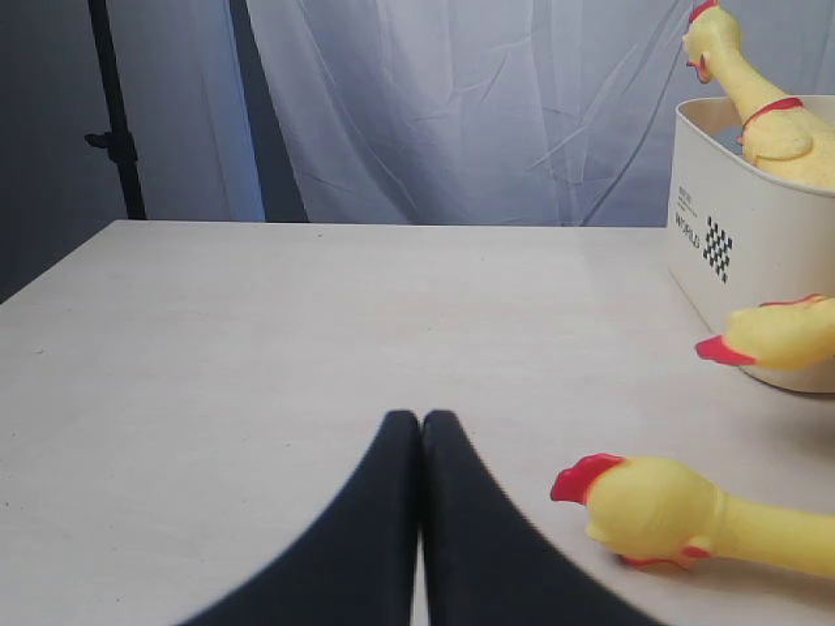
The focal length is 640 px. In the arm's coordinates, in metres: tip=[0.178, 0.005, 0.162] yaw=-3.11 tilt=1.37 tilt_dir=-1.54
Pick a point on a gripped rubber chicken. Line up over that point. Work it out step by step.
Gripped rubber chicken: pixel (656, 511)
Going straight down, the gripper lands: below the image
Offset right in the image ≈ 0.107 m
Offset up in the image ≈ 0.111 m
Image right, in the arm's axes = (cos(yaw), sin(yaw)) = (cos(-3.11), sin(-3.11)) = (-1.000, -0.032)
Image up, in the arm's axes = (-sin(yaw), cos(yaw)) = (0.032, -1.000)
Move = offset right · image right + offset up · image up = 0.107 · (-1.000, -0.032) + 0.111 · (0.032, -1.000) = (-0.103, -0.114) m
Goal = tip + move = (0.178, 0.005) + (-0.103, -0.114) = (0.075, -0.109) m
Length of the move = √((-0.103)² + (-0.114)²) = 0.154 m
Lined up to begin with (within 0.02 m)? 0.154 ≥ 0.02, so no
